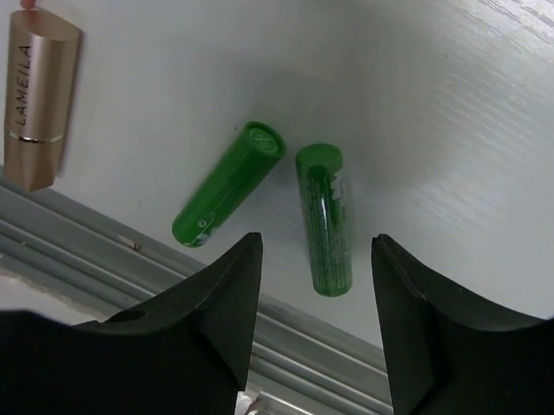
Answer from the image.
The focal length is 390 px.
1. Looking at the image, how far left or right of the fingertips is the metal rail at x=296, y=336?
Around 1.2cm to the left.
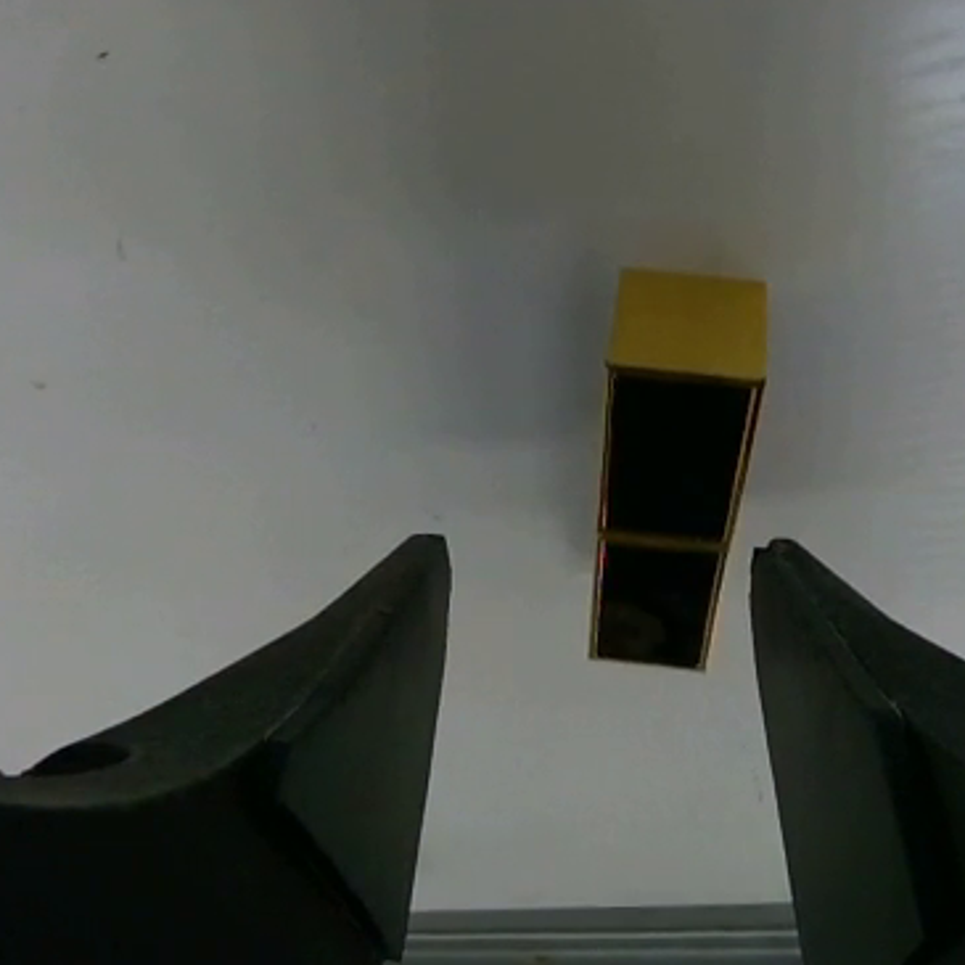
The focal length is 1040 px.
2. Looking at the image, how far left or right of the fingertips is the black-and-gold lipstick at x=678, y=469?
Around 1.2cm to the right.
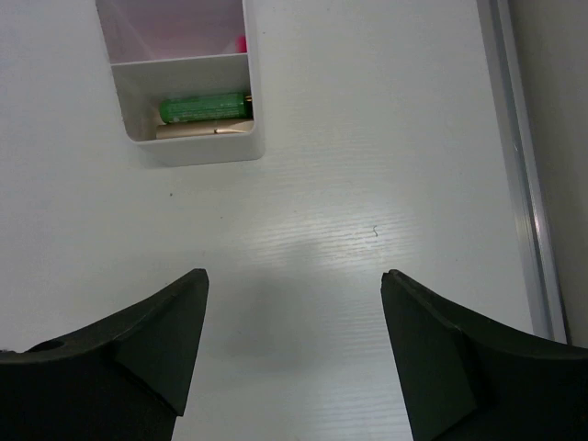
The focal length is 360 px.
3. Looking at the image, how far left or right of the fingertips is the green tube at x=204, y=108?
Around 7.1cm to the left.
